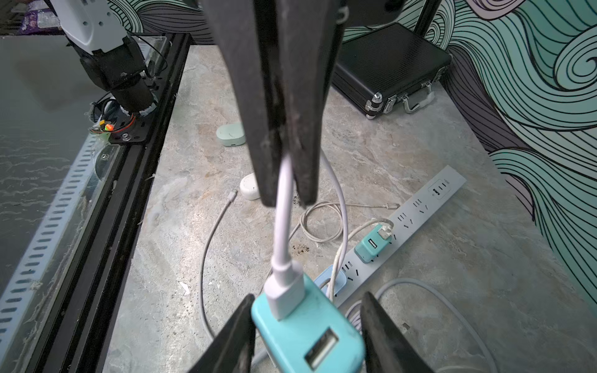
(1) Is the power strip at pixel [432, 196] still farther away than 520 millimeters along the line the tool tip is pointing?
Solution: no
(2) In the approach direction, what's the distance between the fingertips and the teal charger cube at pixel [378, 238]? No need to be exact.
Solution: The approach-axis offset between the TCP and the teal charger cube at pixel [378, 238] is 161 millimeters.
(3) Work out how far the gripper fingertips are from the teal charger block at pixel [313, 341]. No need to be exact.
Solution: The teal charger block at pixel [313, 341] is located 29 millimeters from the end effector's fingertips.
(4) For alignment with the power strip at pixel [432, 196], what lateral step should the arm take? No need to be exact.
Solution: In the left-right direction, the power strip at pixel [432, 196] is displaced from the claw by 226 millimeters to the right.
(5) What is the lateral distance, with direction, from the gripper tips to the teal charger cube at pixel [378, 238]? No need to be exact.
Solution: Measured sideways from the fingers, the position of the teal charger cube at pixel [378, 238] is 98 millimeters to the right.
